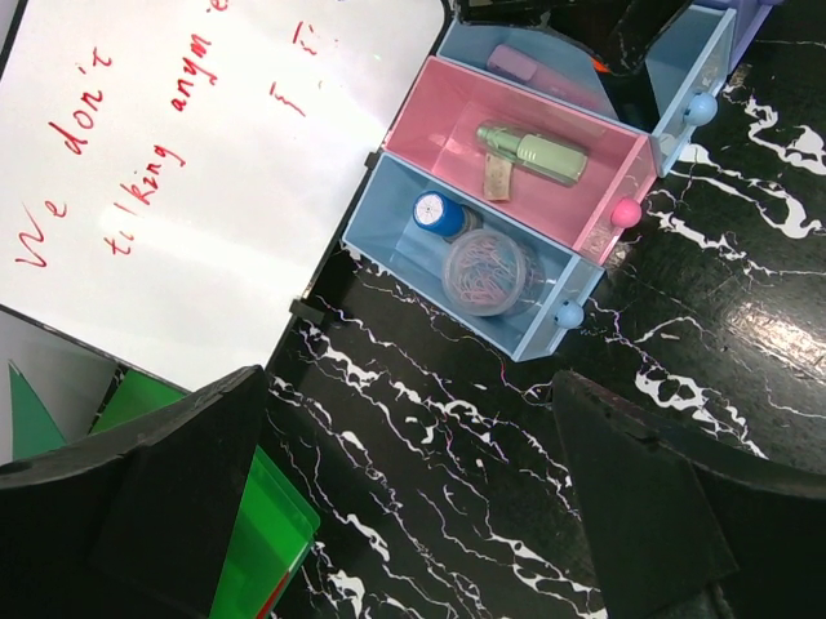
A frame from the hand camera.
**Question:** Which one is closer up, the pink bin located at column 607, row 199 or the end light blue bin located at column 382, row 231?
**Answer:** the pink bin

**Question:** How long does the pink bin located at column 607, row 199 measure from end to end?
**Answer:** about 18.0 centimeters

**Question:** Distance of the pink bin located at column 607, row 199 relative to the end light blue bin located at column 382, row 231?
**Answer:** about 18.7 centimeters

